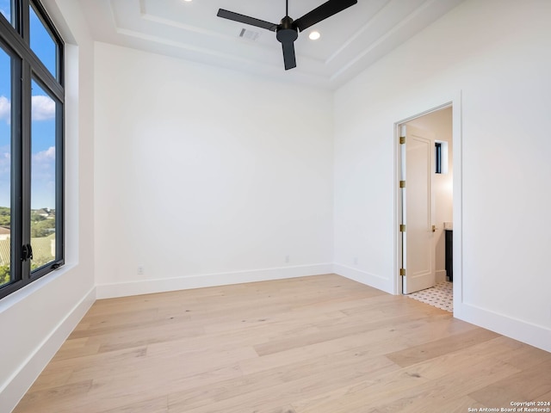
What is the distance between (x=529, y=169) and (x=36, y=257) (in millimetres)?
4091

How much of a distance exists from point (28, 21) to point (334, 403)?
11.0 ft

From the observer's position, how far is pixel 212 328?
99.3 inches

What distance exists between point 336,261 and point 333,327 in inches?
86.9

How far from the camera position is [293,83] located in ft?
14.5

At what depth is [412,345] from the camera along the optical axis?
2193 millimetres

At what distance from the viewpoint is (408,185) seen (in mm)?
3592

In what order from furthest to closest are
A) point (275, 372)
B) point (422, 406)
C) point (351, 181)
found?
1. point (351, 181)
2. point (275, 372)
3. point (422, 406)

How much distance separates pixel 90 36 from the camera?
318cm

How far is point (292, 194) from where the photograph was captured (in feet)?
14.5

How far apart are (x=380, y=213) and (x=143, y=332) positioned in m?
3.22

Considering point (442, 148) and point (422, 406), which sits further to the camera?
point (442, 148)

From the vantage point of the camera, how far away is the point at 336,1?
225cm

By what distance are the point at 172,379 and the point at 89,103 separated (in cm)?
313

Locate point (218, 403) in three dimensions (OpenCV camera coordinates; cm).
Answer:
(-34, 115, 154)

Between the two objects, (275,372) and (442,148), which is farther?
(442,148)

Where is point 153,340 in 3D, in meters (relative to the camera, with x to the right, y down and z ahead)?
(-1.06, 1.17, 2.29)

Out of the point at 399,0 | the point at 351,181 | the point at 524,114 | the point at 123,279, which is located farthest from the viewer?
the point at 351,181

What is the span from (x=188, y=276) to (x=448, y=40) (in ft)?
14.1

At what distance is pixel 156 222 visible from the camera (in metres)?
3.61

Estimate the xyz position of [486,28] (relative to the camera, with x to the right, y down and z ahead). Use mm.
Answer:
(2018, -1697, 2506)

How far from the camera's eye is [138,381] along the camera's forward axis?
1736mm
